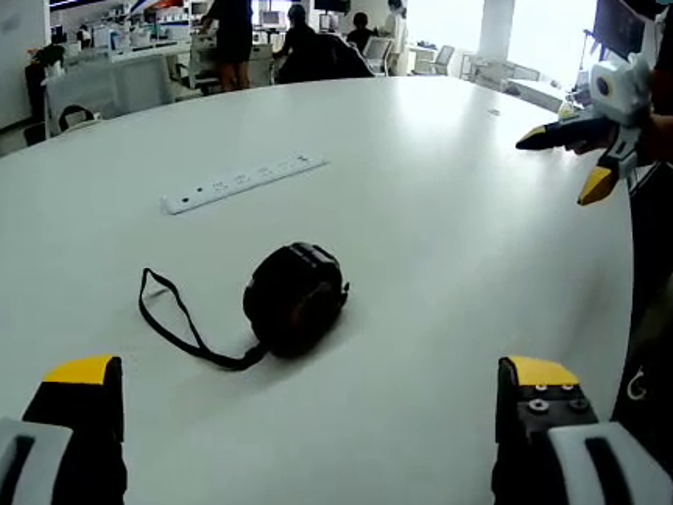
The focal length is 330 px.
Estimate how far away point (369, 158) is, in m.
0.640
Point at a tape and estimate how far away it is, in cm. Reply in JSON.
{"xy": [293, 295], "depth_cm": 24.0}
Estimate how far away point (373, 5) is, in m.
5.650
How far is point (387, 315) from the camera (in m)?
0.318
